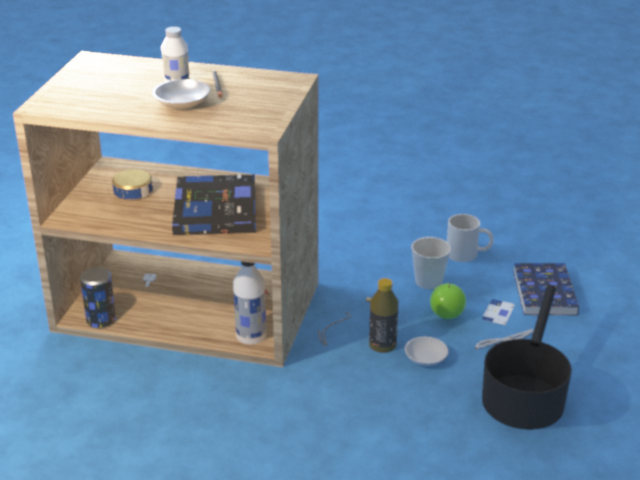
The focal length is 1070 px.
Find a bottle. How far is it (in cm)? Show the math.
Location: (383, 318)
Edge pixels: (370, 315), (397, 316)
Size in the image = sqrt((397 - 370)^2 + (316 - 315)^2) = 27 px
Physical size ≈ 5.7 cm
Depth = focal length * physical size / size in the image = 1070 * 5.7 / 27 = 225.9 cm
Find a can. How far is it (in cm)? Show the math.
Location: (98, 297)
Edge pixels: (94, 267), (101, 327)
Size in the image = sqrt((101 - 94)^2 + (327 - 267)^2) = 60 px
Physical size ≈ 13.4 cm
Depth = focal length * physical size / size in the image = 1070 * 13.4 / 60 = 239.0 cm
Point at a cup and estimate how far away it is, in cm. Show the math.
Location: (430, 261)
Edge pixels: (431, 237), (431, 288)
Size in the image = 288 - 237 = 51 px
Physical size ≈ 12.1 cm
Depth = focal length * physical size / size in the image = 1070 * 12.1 / 51 = 253.9 cm
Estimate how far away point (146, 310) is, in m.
2.397
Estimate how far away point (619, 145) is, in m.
3.114
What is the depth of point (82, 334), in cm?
234.2
